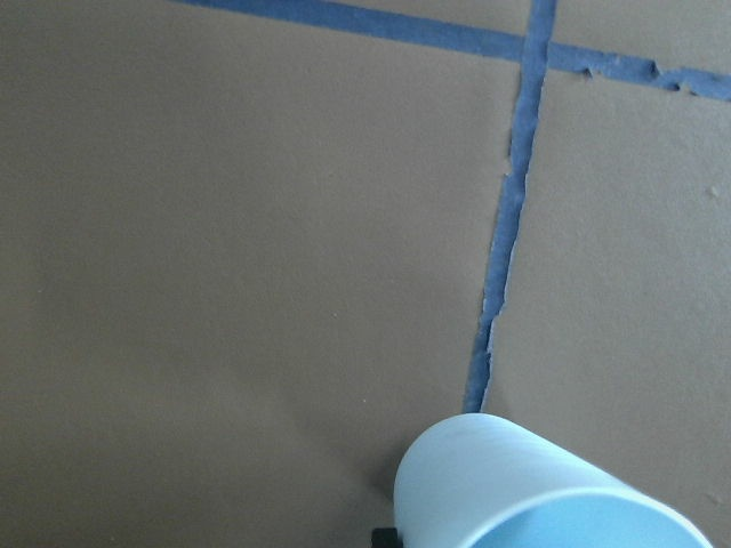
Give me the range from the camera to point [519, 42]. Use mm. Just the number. 198
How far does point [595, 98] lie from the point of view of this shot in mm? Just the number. 201
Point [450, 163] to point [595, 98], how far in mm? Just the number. 61
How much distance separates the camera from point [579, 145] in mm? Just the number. 202
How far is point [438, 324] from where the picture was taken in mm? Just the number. 203
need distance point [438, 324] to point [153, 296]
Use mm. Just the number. 106
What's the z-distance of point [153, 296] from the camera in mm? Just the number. 195
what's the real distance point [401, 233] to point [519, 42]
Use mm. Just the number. 83
